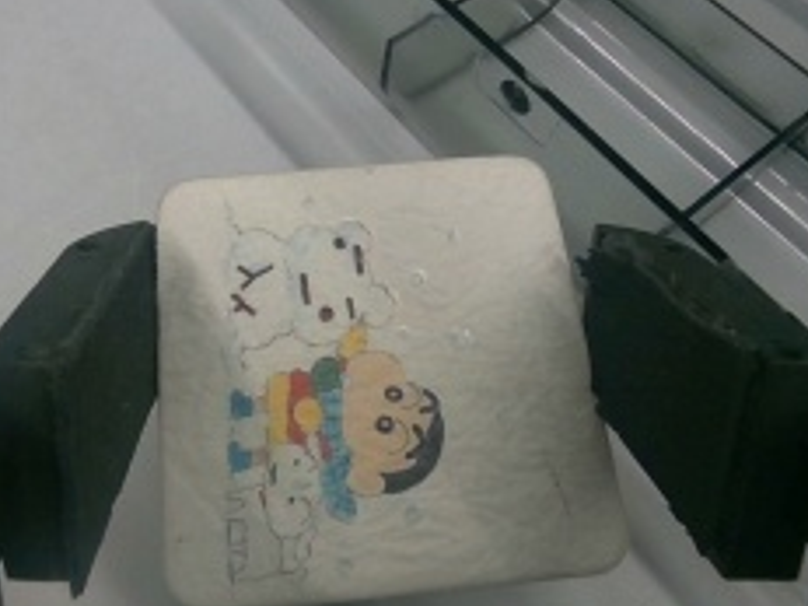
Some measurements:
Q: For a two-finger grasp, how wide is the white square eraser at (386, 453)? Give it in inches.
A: 1.9
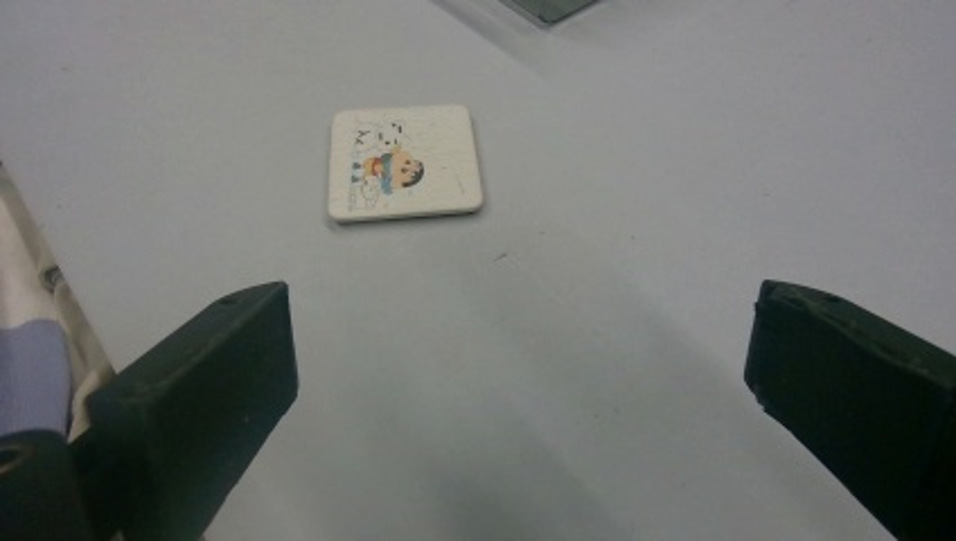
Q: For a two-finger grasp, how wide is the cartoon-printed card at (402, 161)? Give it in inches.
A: 2.2
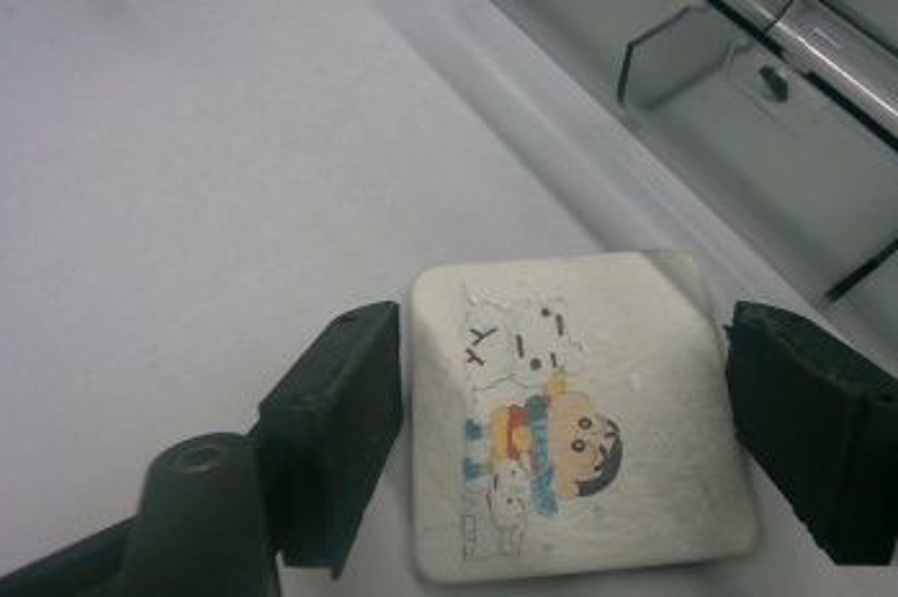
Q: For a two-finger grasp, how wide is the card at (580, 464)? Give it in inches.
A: 2.0
